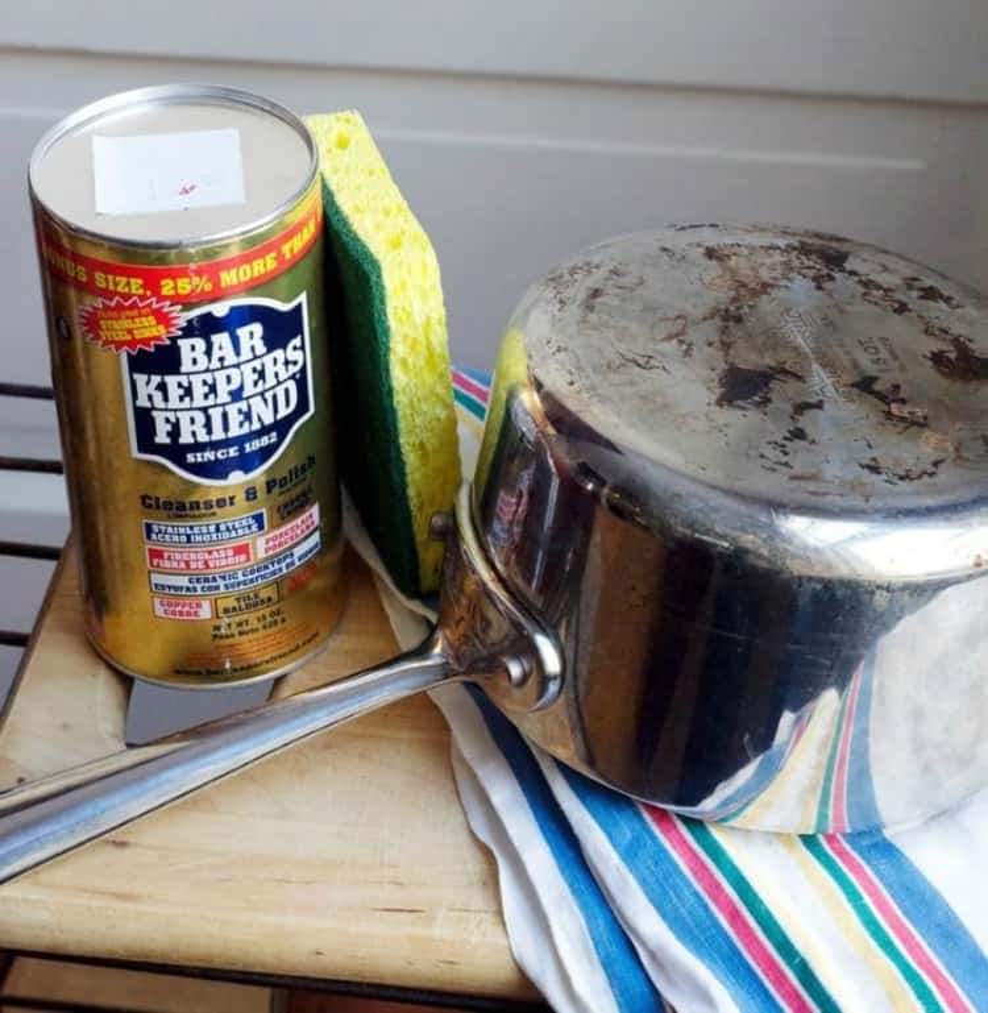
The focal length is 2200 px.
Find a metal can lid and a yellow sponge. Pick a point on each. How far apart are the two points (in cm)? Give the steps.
Metal can lid: pixel (174, 166), depth ~ 56.9 cm
Yellow sponge: pixel (386, 353), depth ~ 59.9 cm
Gap in the image plane ~ 7.1 cm
Depth gap = 59.9 - 56.9 = 3.0 cm
Distance = sqrt(gap in the image plane**2 + depth gap**2) = sqrt(7.1**2 + 3.0**2) = 7.7 cm
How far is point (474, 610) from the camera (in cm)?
58.4
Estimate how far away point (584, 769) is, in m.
0.579
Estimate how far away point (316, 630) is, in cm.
64.0
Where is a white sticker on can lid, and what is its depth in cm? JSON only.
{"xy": [167, 171], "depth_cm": 56.6}
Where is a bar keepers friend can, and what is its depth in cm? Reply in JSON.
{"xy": [192, 381], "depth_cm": 55.8}
